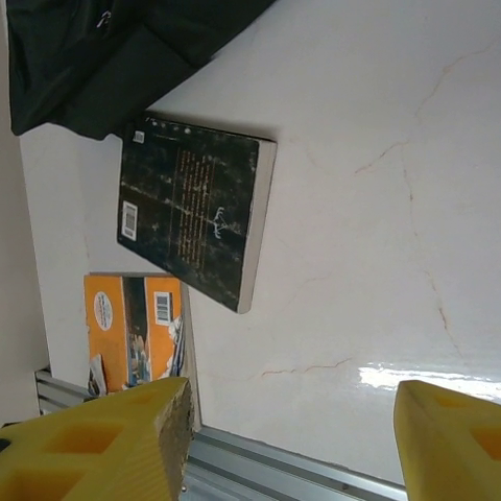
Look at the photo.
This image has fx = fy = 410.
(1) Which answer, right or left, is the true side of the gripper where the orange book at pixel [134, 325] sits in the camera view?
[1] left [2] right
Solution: [1] left
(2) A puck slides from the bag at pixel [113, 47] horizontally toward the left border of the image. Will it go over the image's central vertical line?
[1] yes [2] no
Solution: [2] no
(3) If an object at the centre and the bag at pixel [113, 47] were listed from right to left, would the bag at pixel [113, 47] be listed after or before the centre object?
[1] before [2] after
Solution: [2] after
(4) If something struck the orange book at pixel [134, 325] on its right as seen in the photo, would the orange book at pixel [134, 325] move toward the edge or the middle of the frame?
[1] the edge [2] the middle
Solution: [1] the edge
